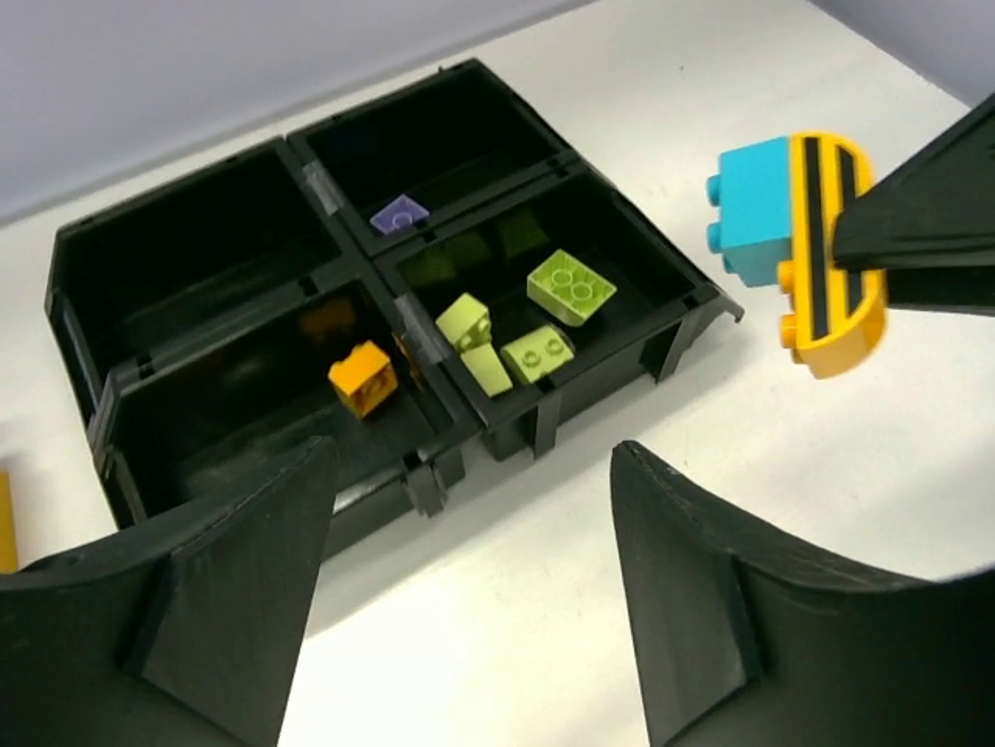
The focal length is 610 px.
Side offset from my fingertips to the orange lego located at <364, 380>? 2.6 in left
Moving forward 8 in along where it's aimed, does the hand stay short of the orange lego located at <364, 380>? No
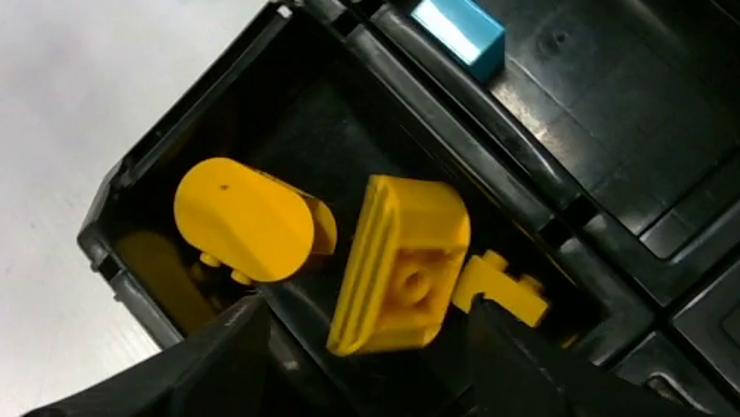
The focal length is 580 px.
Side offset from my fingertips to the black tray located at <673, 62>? 4.7 in right
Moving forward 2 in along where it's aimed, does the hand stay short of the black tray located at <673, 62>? Yes
